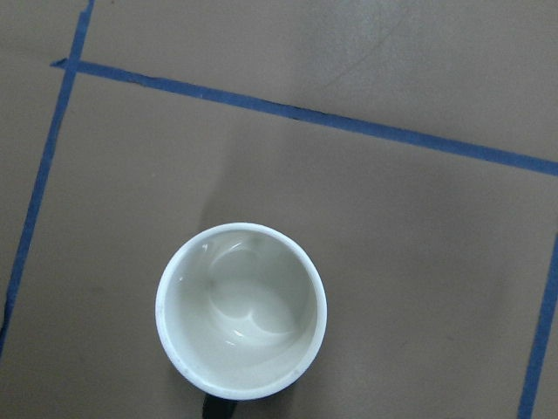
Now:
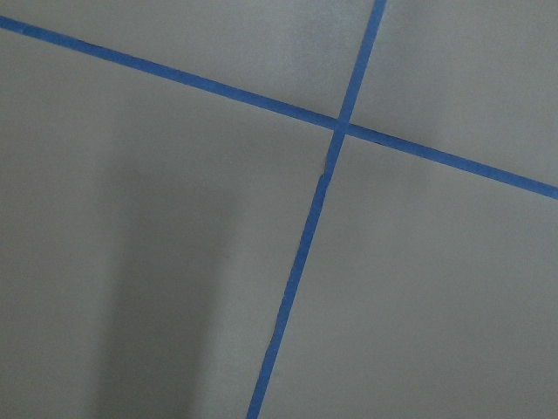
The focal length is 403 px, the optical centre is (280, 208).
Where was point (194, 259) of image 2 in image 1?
[411, 342]
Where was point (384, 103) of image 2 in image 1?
out of view
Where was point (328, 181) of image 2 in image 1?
out of view
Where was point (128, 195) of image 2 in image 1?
[329, 269]
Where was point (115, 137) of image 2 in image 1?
[310, 204]
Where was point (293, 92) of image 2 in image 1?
[516, 138]
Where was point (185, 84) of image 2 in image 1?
[387, 138]
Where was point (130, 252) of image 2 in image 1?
[334, 337]
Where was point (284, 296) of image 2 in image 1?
[526, 384]
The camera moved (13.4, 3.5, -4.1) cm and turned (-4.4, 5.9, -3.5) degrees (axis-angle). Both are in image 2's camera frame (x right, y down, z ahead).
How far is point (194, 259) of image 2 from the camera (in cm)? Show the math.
Match in image 1: (411, 342)
Lens distortion: small
Corrected for the turn = (411, 342) rotated by (4.4, -5.9, 3.5) degrees = (357, 311)
Disparity in x = 357 - 194 = 163 px
Pixels from centre = 357 - 280 = 77 px
Depth = (focal length * move right - pixels from centre * move ahead) / disparity = (403 * 13.4 - 77 * (-4.1)) / 163 = (5400.2 - (-315.7)) / 163 = 5715.9 / 163 = 35.1 cm
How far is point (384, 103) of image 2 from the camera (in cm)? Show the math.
Match in image 1: out of view, so can't triangulate
Estimated depth ≈ 34.8 cm
